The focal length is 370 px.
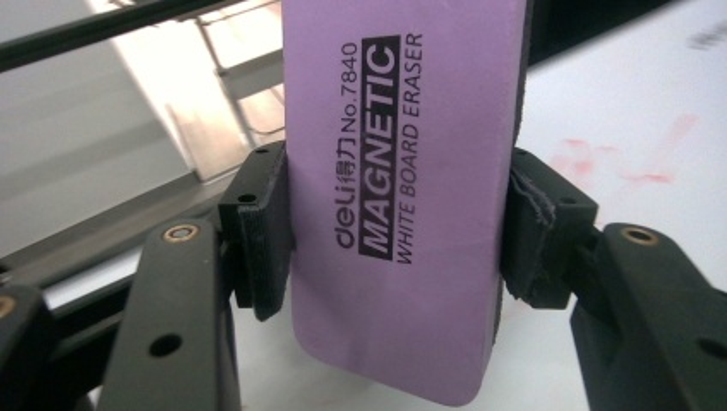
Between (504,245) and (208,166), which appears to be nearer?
(504,245)

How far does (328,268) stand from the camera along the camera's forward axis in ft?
0.336

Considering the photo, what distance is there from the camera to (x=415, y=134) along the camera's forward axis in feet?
0.276

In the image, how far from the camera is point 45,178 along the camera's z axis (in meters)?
1.307

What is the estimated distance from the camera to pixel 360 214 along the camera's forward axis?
0.310 feet

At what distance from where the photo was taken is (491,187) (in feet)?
0.264

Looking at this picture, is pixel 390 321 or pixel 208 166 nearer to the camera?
pixel 390 321

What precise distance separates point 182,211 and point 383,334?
62.60 inches

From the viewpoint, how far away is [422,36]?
0.078 meters

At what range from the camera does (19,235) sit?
137.0 centimetres

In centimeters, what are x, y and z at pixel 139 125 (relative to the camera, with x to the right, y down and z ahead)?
(-83.9, -30.0, 138.4)

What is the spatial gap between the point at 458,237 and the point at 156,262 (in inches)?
2.47

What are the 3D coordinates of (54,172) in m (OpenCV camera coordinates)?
(-1.098, -0.120, 1.307)

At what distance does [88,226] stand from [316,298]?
5.691ft

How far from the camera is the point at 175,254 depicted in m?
0.070

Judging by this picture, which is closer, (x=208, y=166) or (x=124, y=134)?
(x=124, y=134)
